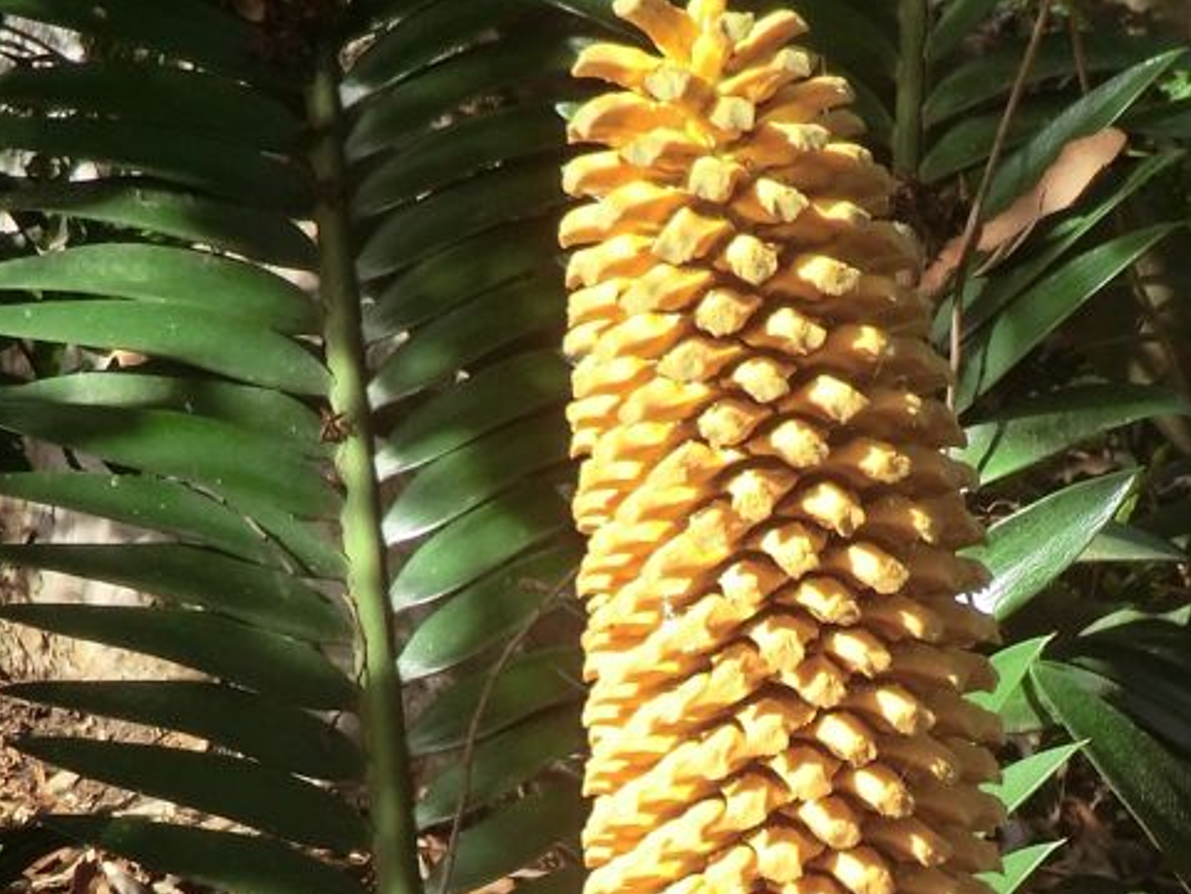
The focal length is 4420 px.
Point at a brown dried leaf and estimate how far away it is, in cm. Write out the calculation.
Location: (1035, 204)
Edge pixels: (924, 286), (1122, 137)
Span in pixels = sqrt((1122 - 924)^2 + (286 - 137)^2) = 248 px
True span: about 7.6 cm
Distance from the camera = focal length * true span / span in pixels = 4420 * 7.6 / 248 = 135.5 cm
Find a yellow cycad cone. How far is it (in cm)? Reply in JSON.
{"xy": [755, 877], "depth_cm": 116.0}
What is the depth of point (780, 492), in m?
1.159
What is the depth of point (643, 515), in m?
1.160
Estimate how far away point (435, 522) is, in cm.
143.7
